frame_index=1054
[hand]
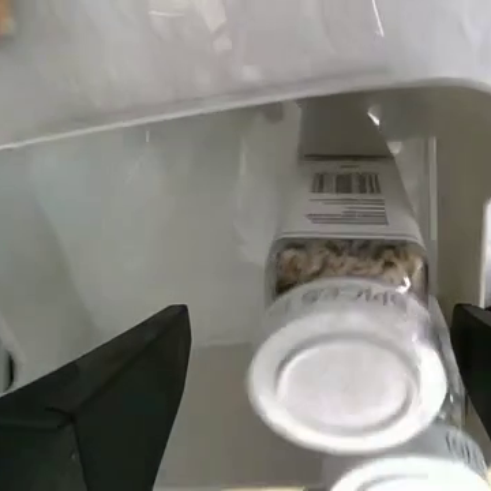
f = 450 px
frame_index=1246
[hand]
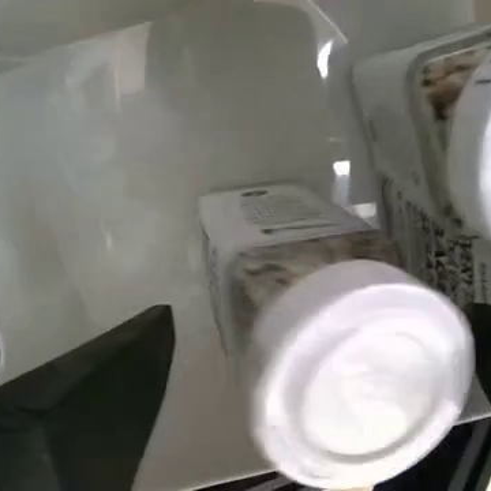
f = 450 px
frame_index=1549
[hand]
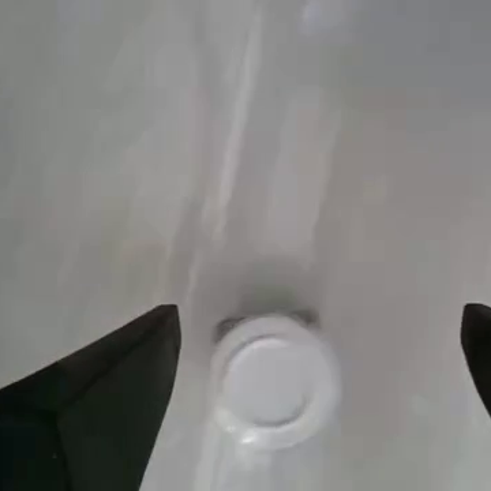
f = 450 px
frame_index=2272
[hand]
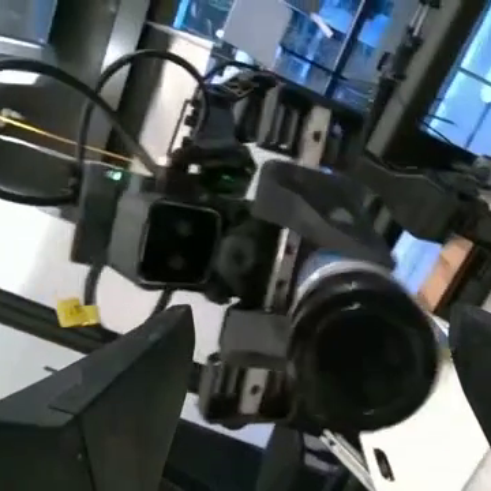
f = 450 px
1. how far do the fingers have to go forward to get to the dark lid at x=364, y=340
14 mm
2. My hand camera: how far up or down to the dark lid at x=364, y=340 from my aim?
down 14 mm
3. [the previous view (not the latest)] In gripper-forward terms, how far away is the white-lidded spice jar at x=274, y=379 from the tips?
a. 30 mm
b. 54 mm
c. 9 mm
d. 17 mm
a. 30 mm
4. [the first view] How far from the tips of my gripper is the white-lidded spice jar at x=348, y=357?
16 mm
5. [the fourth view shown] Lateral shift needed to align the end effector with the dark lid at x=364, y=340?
right 13 mm
